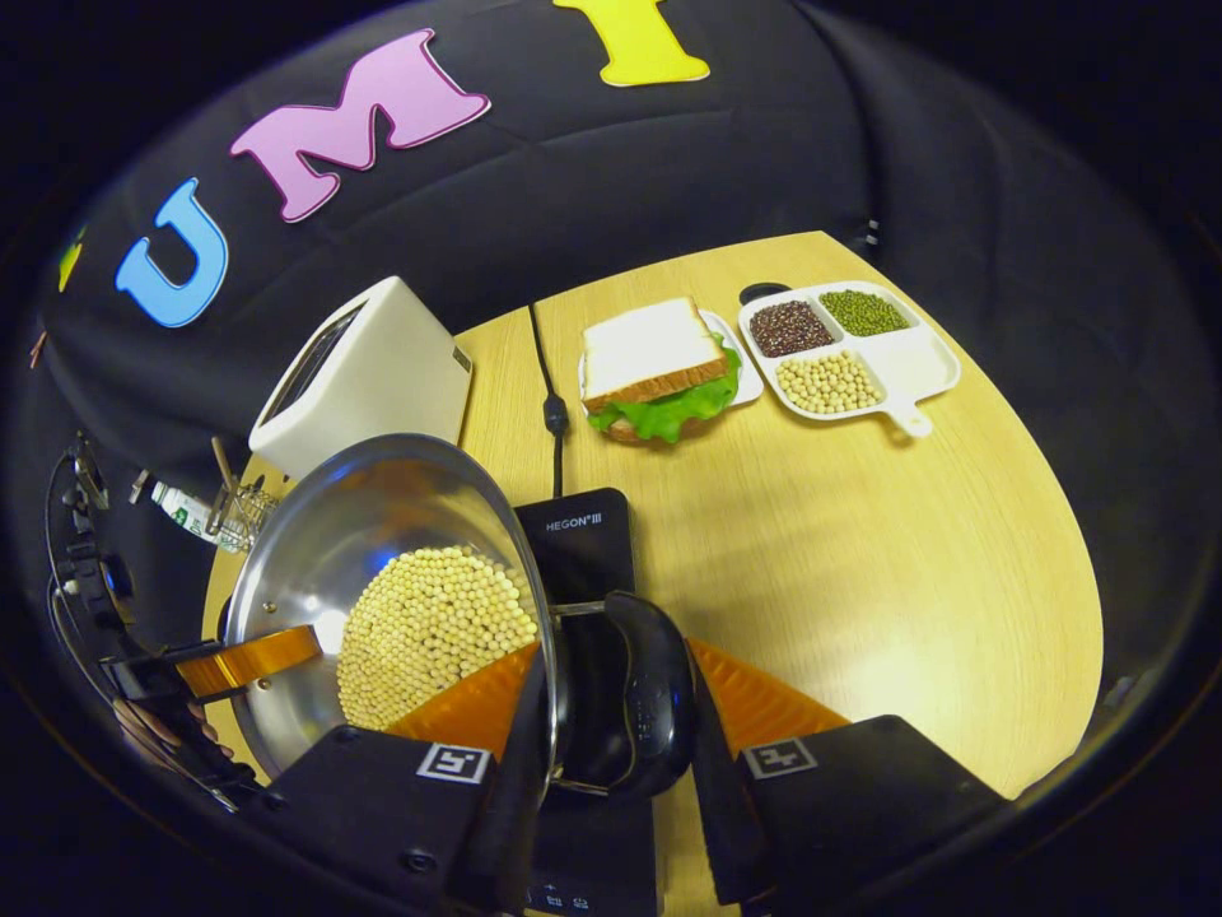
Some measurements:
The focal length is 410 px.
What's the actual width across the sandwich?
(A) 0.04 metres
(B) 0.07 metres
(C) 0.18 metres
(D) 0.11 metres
(D) 0.11 metres
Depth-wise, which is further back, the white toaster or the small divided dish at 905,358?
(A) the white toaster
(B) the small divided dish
(A) the white toaster
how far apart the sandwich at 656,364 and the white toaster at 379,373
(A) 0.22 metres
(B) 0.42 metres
(A) 0.22 metres
